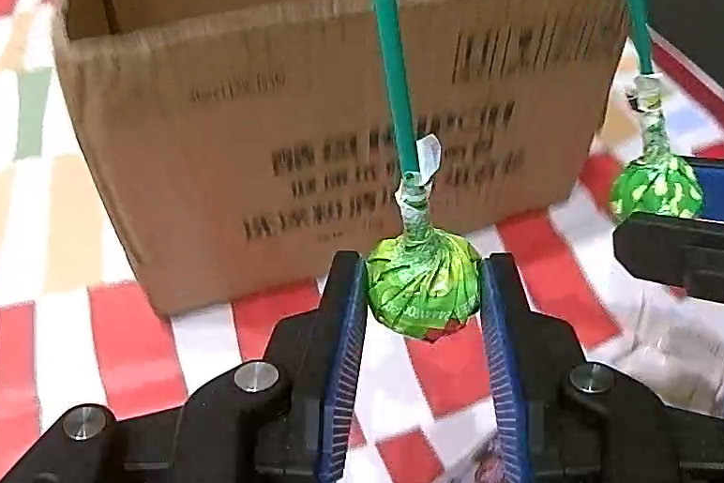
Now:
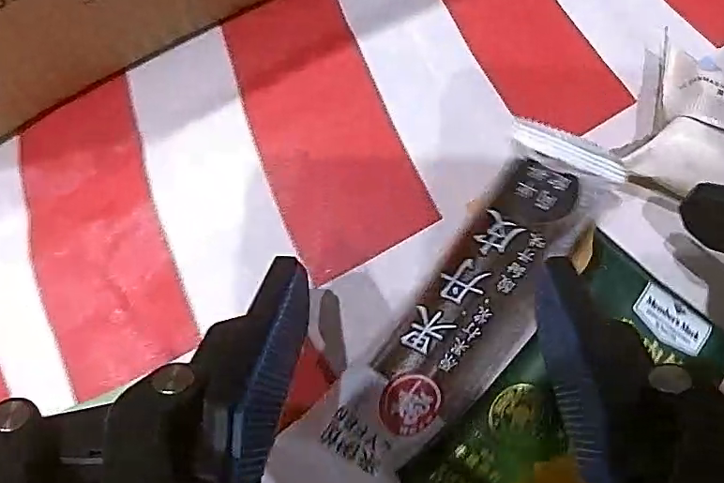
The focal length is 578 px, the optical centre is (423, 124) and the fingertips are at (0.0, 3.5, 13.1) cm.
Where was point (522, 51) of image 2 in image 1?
[559, 300]
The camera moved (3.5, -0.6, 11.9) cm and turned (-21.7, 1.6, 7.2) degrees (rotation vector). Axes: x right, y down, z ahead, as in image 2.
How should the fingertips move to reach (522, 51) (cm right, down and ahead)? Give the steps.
Same point in image 1: (559, 300)
Lens distortion: too large to triangulate
Depth ≈ 16.9 cm
Right of the camera = (x − centre x) × depth / focal length = (522 − 423) × 16.9 / 578 = 2.9 cm
Down from the camera = (y − centre y) × depth / focal length = (51 − 124) × 16.9 / 578 = -2.1 cm
From the fingertips = (right, down, depth) − fingertips = (2.9, -2.1, 16.9) − (0.0, 3.5, 13.1) = (2.9, -5.6, 3.8) cm
Between the fingers? no
